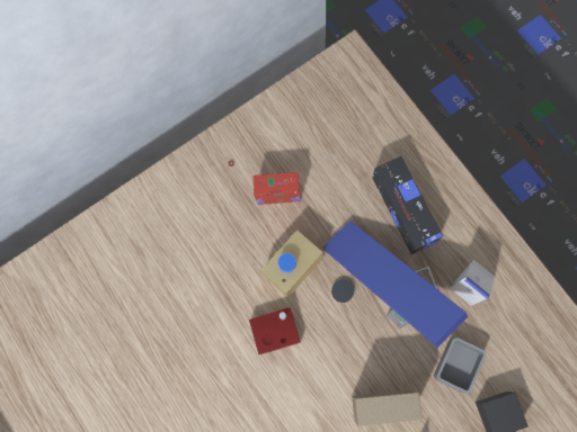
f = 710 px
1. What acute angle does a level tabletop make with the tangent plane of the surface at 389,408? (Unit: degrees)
0
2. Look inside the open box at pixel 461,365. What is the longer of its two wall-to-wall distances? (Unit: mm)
65
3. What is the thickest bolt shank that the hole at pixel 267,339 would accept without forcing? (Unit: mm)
18
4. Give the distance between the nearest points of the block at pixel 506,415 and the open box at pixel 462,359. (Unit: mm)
22
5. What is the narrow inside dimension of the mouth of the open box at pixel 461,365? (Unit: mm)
48
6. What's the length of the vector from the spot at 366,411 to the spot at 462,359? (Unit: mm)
216
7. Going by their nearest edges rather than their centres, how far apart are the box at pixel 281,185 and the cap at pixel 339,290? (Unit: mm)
151
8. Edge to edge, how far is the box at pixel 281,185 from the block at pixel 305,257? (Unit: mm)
62
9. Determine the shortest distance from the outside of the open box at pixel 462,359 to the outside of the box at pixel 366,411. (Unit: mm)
46
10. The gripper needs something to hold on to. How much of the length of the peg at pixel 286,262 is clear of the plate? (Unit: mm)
24
